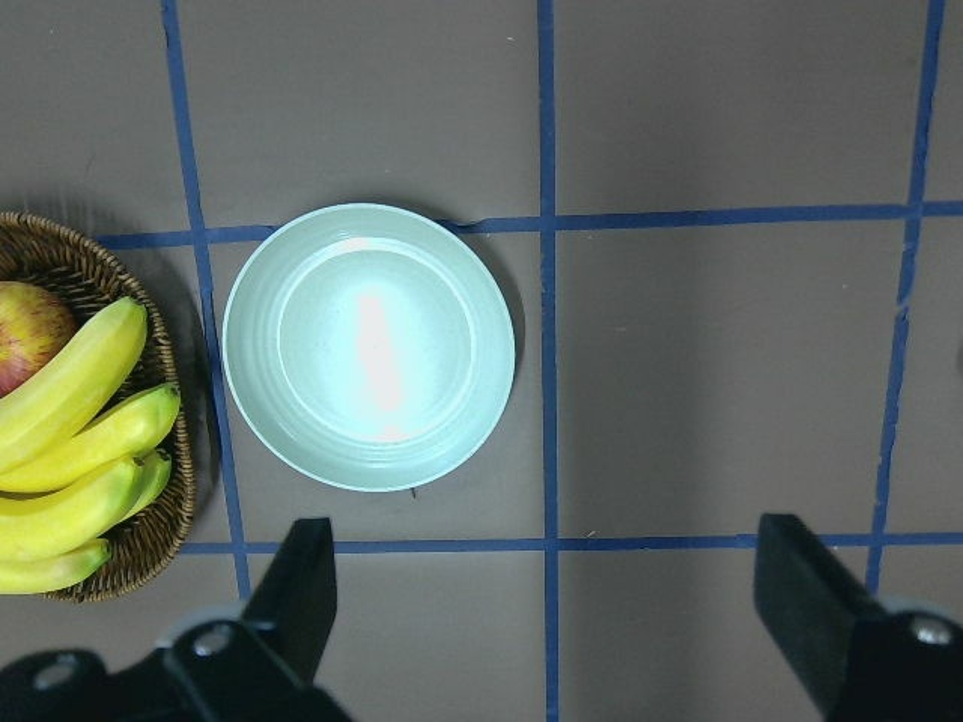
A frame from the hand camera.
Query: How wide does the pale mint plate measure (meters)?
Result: 0.195
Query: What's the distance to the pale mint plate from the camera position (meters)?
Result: 0.485
